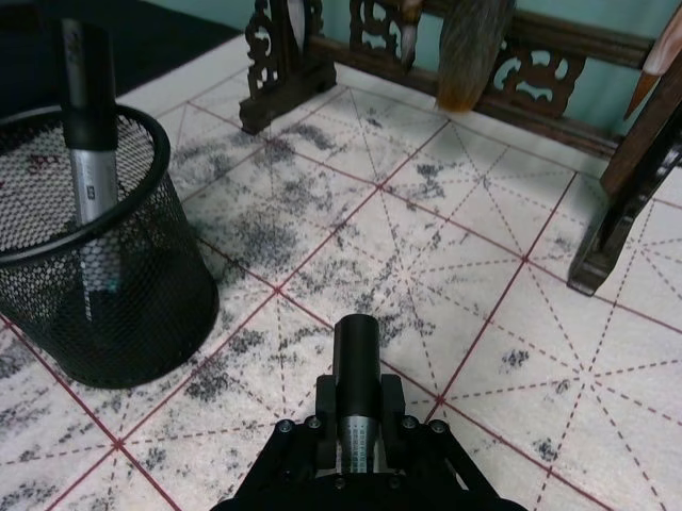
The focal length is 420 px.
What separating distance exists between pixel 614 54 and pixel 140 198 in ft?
0.69

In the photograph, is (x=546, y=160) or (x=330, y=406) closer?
(x=330, y=406)

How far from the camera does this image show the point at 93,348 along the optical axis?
16.9cm

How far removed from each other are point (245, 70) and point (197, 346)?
0.28m

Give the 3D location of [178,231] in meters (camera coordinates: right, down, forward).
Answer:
(-0.070, -0.011, 0.179)

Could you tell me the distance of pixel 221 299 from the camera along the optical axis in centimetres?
22.5

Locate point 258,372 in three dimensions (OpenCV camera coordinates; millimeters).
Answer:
(-40, 55, 199)

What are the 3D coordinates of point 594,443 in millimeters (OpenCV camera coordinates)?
(106, 79, 175)

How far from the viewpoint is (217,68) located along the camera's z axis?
384 mm

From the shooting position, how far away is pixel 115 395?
0.19 meters

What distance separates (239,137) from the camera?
1.038 ft

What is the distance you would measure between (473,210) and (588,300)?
3.27 inches

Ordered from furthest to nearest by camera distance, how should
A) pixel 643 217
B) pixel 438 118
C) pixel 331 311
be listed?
1. pixel 438 118
2. pixel 643 217
3. pixel 331 311

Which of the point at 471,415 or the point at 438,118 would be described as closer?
the point at 471,415

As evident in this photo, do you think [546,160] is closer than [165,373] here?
No

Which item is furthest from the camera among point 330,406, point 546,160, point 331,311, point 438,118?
point 438,118

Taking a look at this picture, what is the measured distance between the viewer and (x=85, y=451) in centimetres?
17.5

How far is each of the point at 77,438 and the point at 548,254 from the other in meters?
0.25

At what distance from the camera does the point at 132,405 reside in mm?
188

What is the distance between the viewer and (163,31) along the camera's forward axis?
0.43 m

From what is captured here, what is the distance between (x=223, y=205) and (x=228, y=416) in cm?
13.6

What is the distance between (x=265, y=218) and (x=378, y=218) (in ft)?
0.23

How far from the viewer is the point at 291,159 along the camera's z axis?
11.75 inches
